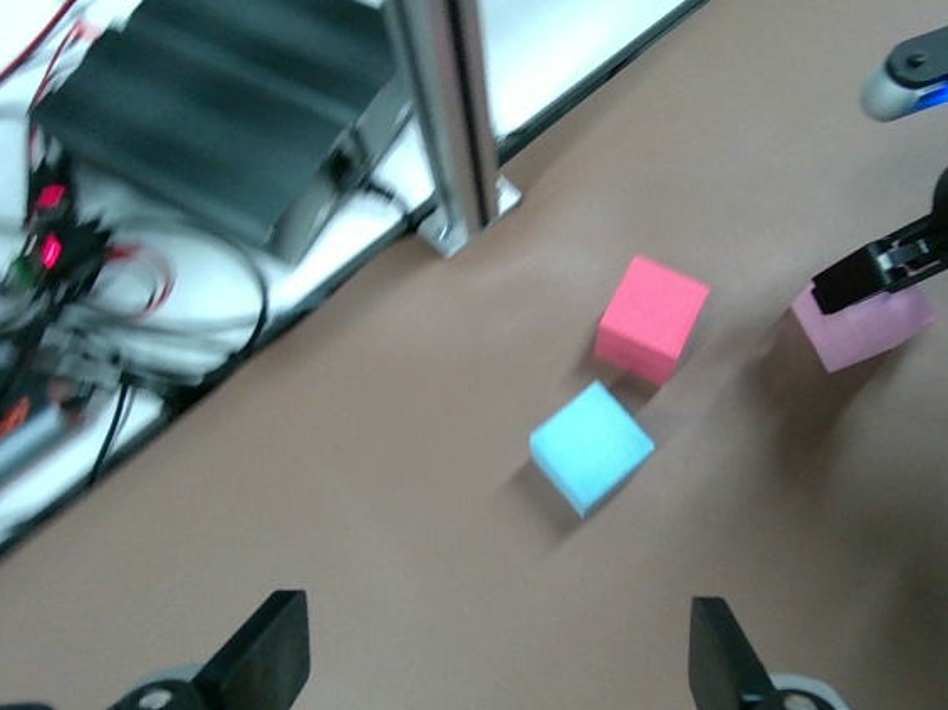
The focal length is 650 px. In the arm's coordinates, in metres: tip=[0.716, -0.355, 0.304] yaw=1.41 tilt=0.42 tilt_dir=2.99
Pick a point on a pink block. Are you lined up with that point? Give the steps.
Pink block: pixel (653, 313)
Spot straight below the gripper: (531, 617)
Error right in the image ≈ 0.090 m
Error up in the image ≈ 0.201 m
Image right, in the arm's axes = (cos(yaw), sin(yaw)) = (cos(1.41), sin(1.41)) = (0.160, 0.987)
Image up, in the arm's axes = (-sin(yaw), cos(yaw)) = (-0.987, 0.160)
Move = error right × image right + error up × image up = 0.090 × (0.160, 0.987) + 0.201 × (-0.987, 0.160) = (-0.184, 0.121) m
Target = tip + move = (0.716, -0.355) + (-0.184, 0.121) = (0.532, -0.234) m
Length of the move = √((-0.184)² + 0.121²) = 0.220 m
Lined up (within 0.02 m)? 0.220 ≥ 0.02, so no
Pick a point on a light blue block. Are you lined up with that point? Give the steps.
Light blue block: pixel (589, 447)
Spot straight below the gripper: (531, 617)
Error right in the image ≈ 0.042 m
Error up in the image ≈ 0.106 m
Image right, in the arm's axes = (cos(yaw), sin(yaw)) = (cos(1.41), sin(1.41)) = (0.160, 0.987)
Image up, in the arm's axes = (-sin(yaw), cos(yaw)) = (-0.987, 0.160)
Move = error right × image right + error up × image up = 0.042 × (0.160, 0.987) + 0.106 × (-0.987, 0.160) = (-0.098, 0.058) m
Target = tip + move = (0.716, -0.355) + (-0.098, 0.058) = (0.618, -0.297) m
Length of the move = √((-0.098)² + 0.058²) = 0.114 m
Lined up (within 0.02 m)? 0.114 ≥ 0.02, so no
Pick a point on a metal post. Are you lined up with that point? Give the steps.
Metal post: pixel (432, 7)
Spot straight below the gripper: (531, 617)
Error right in the image ≈ -0.040 m
Error up in the image ≈ 0.292 m
Image right, in the arm's axes = (cos(yaw), sin(yaw)) = (cos(1.41), sin(1.41)) = (0.160, 0.987)
Image up, in the arm's axes = (-sin(yaw), cos(yaw)) = (-0.987, 0.160)
Move = error right × image right + error up × image up = -0.040 × (0.160, 0.987) + 0.292 × (-0.987, 0.160) = (-0.295, 0.007) m
Target = tip + move = (0.716, -0.355) + (-0.295, 0.007) = (0.421, -0.348) m
Length of the move = √((-0.295)² + 0.007²) = 0.295 m
Lined up (within 0.02 m)? 0.295 ≥ 0.02, so no
